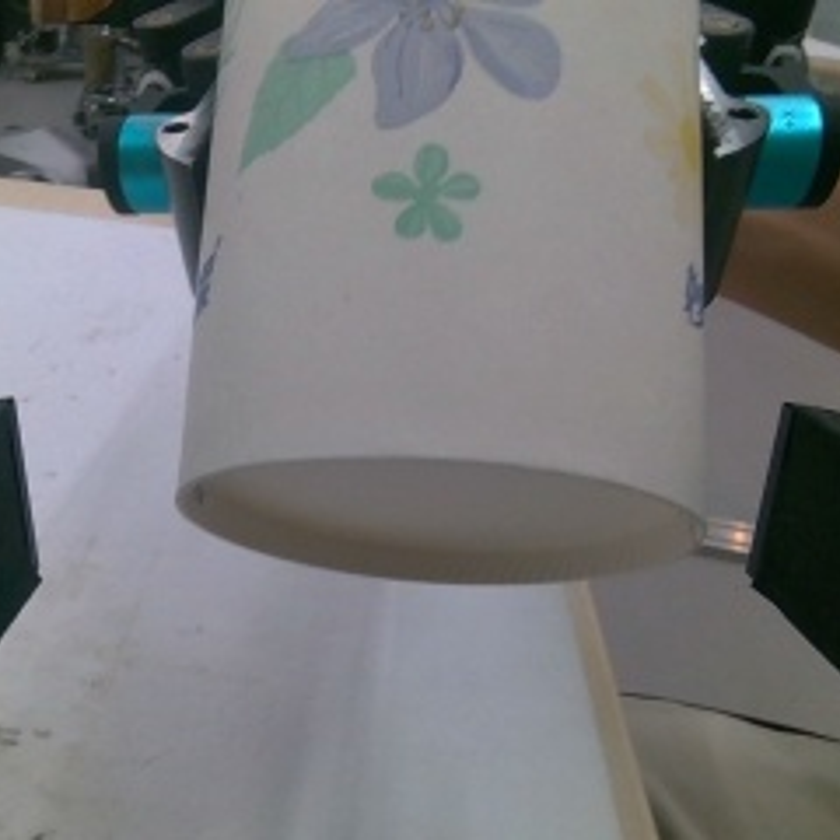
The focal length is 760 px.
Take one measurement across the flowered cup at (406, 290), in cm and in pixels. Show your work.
Real size: about 6.1 cm
Edges: (197, 290), (698, 290)
Apparent size = 698 - 197 = 501 px
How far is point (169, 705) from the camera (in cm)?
21.3
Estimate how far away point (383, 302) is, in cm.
8.1
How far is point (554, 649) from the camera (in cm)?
24.5
